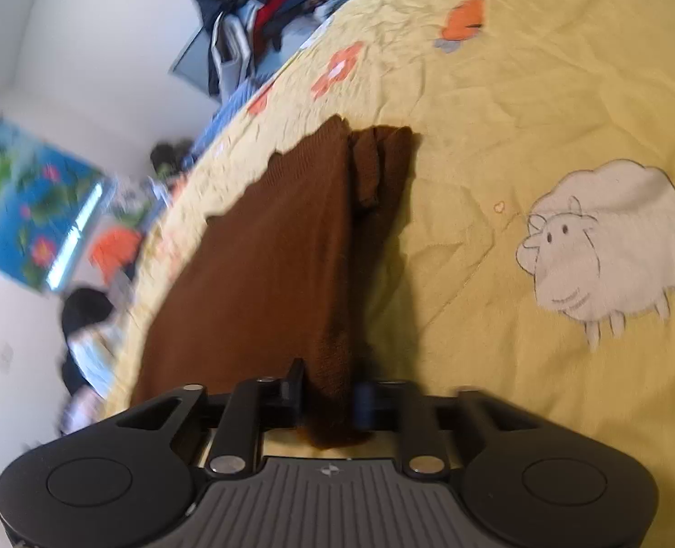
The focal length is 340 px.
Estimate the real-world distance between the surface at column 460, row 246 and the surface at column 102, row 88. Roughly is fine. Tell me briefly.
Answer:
Just about 338 cm.
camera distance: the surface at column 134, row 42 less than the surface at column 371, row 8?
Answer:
No
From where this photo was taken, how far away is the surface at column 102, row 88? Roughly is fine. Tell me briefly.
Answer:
The surface at column 102, row 88 sits about 214 cm away.
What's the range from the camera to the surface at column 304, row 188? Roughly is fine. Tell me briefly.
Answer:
24 cm or so.
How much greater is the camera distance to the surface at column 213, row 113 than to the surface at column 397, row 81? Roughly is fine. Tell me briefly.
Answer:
The surface at column 213, row 113 sits 233 cm further back.
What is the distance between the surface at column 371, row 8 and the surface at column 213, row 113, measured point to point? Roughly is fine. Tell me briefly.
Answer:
roughly 264 cm
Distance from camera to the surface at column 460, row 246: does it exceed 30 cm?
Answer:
No
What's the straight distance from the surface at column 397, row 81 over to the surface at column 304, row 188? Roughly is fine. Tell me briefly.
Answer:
Around 13 cm.
